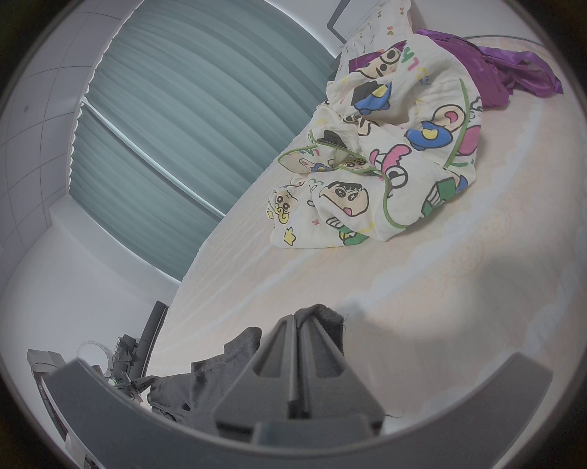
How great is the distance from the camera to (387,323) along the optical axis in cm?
7.6

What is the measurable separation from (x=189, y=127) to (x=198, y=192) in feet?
2.05

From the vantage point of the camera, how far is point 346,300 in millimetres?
105

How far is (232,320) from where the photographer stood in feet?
0.65

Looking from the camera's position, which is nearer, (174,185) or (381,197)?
(381,197)

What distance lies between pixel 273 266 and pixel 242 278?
0.283ft

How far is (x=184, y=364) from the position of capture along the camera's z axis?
8.82 inches

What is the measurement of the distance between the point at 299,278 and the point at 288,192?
12.1 cm

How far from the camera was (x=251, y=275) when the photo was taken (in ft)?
0.77

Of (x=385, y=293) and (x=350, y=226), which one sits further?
(x=350, y=226)

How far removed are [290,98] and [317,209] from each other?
1.41 meters

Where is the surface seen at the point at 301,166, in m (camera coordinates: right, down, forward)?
(0.012, -0.094, 0.211)

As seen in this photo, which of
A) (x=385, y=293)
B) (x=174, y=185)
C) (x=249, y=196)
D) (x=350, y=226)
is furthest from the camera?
(x=174, y=185)

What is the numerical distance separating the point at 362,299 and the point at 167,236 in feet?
7.25

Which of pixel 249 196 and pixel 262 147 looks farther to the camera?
pixel 262 147

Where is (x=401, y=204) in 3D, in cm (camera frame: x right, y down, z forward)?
(6.3, -1.8, 8.1)

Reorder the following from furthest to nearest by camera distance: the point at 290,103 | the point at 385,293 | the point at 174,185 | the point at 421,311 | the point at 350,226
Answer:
the point at 174,185 > the point at 290,103 > the point at 350,226 > the point at 385,293 > the point at 421,311

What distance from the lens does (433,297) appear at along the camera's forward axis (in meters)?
0.07

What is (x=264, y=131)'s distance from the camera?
1.18 m

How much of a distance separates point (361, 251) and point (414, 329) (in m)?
0.07

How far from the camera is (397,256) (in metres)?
0.10

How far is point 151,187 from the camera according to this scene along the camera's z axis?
1274 millimetres

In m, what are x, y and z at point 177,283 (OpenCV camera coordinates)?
(-1.808, 0.768, 2.070)
